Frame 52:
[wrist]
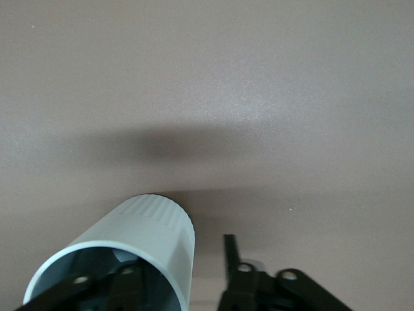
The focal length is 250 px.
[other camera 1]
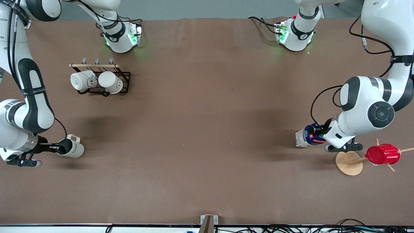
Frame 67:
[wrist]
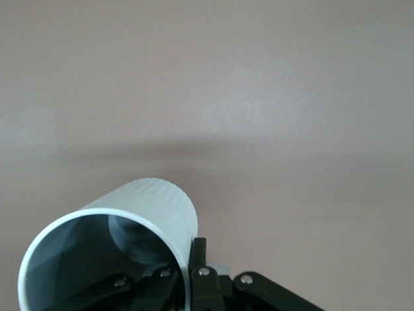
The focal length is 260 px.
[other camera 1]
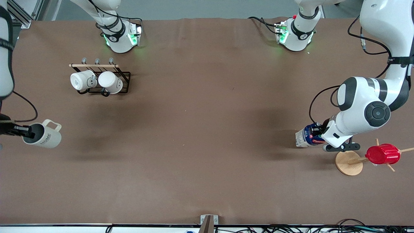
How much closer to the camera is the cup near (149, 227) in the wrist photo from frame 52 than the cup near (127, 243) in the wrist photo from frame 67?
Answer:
0.067 m.
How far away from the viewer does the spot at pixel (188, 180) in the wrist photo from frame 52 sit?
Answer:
0.214 m.
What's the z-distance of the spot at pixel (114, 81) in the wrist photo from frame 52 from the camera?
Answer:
0.205 m.
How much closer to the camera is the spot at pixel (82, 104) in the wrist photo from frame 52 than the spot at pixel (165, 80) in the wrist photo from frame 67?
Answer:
0.215 m.
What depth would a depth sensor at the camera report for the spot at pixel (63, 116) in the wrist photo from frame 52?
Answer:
0.209 m.
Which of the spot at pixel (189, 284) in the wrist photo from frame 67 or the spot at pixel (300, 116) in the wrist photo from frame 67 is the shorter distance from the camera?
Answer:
The spot at pixel (189, 284) in the wrist photo from frame 67.
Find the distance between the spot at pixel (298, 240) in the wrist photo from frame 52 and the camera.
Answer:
0.219 m.
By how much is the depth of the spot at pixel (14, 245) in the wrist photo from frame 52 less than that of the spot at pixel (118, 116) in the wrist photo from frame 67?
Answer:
0.207 m.
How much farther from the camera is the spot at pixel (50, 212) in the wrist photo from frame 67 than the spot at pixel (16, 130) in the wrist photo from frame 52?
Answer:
0.240 m.
